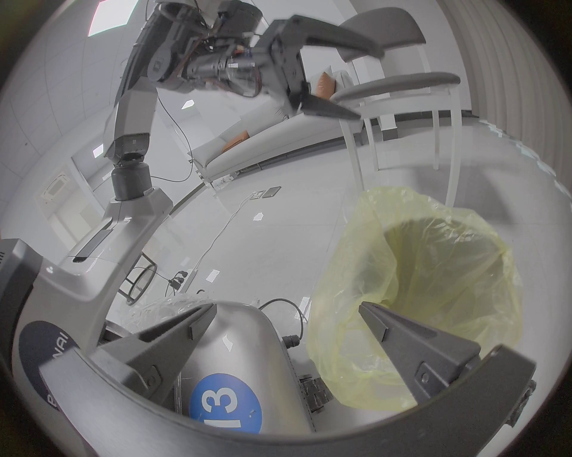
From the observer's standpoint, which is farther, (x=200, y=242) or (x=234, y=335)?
(x=200, y=242)

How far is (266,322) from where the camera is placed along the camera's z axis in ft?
0.705

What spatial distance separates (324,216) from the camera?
69.3 centimetres

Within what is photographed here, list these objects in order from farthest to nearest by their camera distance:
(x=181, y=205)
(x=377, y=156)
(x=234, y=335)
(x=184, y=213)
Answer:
(x=181, y=205), (x=184, y=213), (x=377, y=156), (x=234, y=335)

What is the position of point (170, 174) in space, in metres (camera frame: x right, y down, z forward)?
(-2.677, -1.271, 2.969)

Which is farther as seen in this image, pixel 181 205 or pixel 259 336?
pixel 181 205

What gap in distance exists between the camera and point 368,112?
343mm

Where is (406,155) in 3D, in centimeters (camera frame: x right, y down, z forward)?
(77.1, -47.0, 76.5)

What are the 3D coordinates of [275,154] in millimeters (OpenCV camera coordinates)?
(-109, -815, 1583)

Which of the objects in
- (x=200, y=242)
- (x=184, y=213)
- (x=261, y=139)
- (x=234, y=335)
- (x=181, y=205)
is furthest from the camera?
(x=181, y=205)

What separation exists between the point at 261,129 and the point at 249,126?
23.3 centimetres

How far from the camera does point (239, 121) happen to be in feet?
6.790

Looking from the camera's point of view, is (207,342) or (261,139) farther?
(261,139)

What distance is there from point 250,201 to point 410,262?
117.3 cm

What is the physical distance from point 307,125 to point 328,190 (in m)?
0.779

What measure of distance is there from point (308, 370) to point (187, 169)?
14.050 ft

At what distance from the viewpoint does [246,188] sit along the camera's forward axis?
5.226 ft

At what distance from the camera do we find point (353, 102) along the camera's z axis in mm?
339

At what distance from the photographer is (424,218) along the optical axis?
18.3cm

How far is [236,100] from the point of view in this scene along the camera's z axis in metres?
1.941

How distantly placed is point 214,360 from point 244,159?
1.986 m

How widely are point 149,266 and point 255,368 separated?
1.802 metres

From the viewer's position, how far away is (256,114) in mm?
1778
